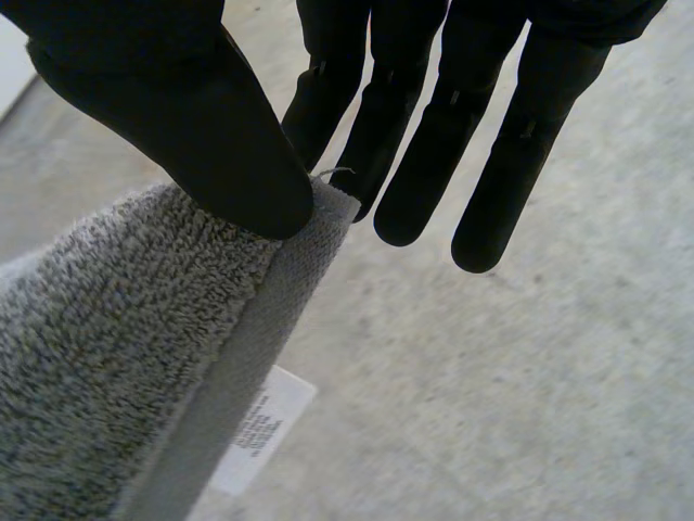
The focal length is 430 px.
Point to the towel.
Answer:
[108, 358]

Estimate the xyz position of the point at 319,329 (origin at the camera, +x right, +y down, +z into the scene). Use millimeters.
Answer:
(-35, 107, 633)

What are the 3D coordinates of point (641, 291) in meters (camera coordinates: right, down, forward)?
(0.402, 0.046, 0.570)

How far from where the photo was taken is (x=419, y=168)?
0.493ft

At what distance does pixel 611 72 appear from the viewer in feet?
2.06

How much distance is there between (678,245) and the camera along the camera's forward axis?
0.57m

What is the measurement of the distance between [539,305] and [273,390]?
1.304 feet

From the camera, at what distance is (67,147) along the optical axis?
2.505 feet

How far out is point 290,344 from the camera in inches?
25.09

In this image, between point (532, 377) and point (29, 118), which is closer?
point (532, 377)

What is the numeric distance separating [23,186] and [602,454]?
1.01 m

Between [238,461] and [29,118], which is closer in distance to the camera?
[238,461]

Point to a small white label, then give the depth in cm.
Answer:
(260, 429), 62.3 cm

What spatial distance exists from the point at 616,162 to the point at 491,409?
15.44 inches

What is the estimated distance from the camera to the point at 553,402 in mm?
565

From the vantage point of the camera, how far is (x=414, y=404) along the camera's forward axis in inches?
23.33

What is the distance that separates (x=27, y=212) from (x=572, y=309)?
0.91 metres

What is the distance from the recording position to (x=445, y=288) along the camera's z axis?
613mm
